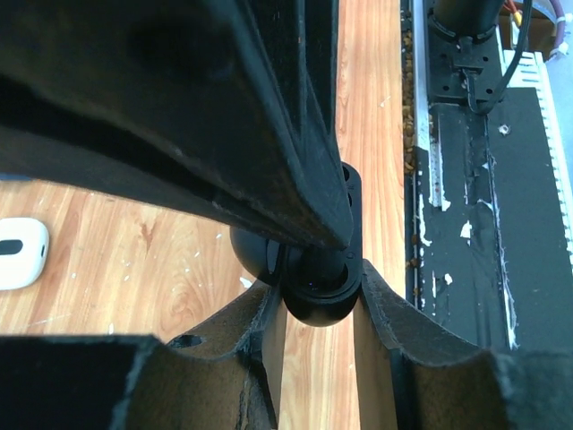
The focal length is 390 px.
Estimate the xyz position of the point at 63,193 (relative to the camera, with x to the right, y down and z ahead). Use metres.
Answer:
(-0.183, -0.018, 0.337)

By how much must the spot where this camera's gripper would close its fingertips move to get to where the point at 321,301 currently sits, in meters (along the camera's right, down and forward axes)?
(-0.004, 0.005, -0.042)

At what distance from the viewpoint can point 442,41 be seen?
36.7 cm

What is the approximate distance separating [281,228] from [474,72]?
0.348 m

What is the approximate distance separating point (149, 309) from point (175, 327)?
2.4 centimetres

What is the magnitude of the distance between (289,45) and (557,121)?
0.371 meters

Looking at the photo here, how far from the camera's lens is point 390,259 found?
29.2cm

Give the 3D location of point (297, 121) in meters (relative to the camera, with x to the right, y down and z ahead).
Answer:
(0.002, -0.015, 0.064)

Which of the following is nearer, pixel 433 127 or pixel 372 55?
pixel 433 127

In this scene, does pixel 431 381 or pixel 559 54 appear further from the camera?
pixel 559 54

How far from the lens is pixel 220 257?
30.4 cm

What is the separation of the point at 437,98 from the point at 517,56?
0.303 feet

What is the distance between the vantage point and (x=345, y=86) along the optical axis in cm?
36.2

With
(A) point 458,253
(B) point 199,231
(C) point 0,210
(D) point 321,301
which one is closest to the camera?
(D) point 321,301

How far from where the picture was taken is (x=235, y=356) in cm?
6.2

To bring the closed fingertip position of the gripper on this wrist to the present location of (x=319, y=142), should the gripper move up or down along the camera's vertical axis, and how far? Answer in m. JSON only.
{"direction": "up", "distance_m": 0.034}

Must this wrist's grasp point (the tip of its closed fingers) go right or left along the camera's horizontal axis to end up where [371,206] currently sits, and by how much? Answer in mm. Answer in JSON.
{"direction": "right", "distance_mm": 55}

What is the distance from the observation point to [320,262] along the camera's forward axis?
11.0 centimetres

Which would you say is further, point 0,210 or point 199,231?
point 0,210

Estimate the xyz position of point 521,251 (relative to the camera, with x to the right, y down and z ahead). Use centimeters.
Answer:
(18.3, 2.8, 28.3)

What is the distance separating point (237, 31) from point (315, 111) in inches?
1.95

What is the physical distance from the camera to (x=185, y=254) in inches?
12.08

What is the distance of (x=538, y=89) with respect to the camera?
0.343 meters

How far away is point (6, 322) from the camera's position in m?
0.297

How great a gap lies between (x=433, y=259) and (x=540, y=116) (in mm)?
177

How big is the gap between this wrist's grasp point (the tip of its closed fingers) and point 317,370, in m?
0.146

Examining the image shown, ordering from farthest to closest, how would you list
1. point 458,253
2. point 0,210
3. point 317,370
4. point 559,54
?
point 559,54
point 0,210
point 458,253
point 317,370
